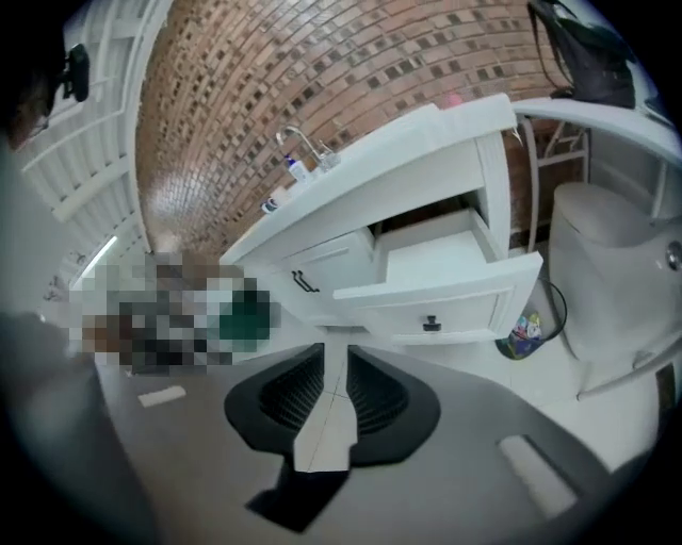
From where this photo was taken, how far away is the drawer near 442,281? Give it in millimeters. Roughly is fine.
Its depth is about 198 millimeters.
distance camera pixel 296,342
Give it in millimeters. Roughly is fine.
Depth: 1186 millimeters.
What is the depth value of pixel 259,229? Give it in millimeters. Roughly is fine.
The depth is 429 millimeters.
